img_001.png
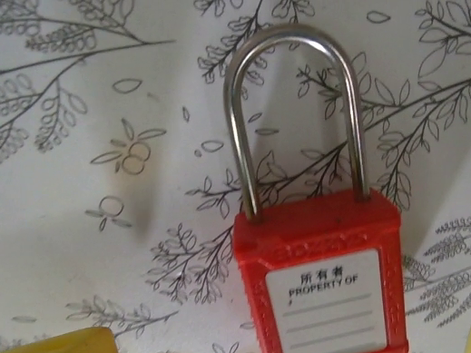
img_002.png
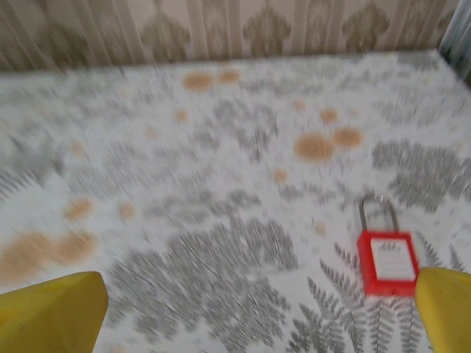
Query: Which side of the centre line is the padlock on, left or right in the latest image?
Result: right
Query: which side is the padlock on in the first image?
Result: right
